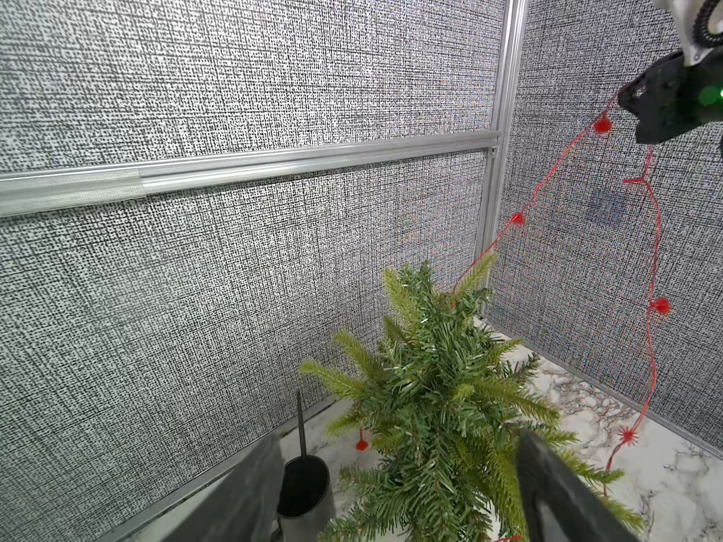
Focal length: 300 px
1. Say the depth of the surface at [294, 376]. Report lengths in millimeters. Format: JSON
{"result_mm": 637}
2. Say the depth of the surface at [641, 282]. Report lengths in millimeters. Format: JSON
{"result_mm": 563}
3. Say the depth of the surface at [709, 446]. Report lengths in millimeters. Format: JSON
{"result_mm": 527}
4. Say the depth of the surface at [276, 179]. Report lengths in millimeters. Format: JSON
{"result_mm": 490}
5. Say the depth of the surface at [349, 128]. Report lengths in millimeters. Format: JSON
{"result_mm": 524}
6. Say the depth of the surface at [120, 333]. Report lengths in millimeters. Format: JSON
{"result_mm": 448}
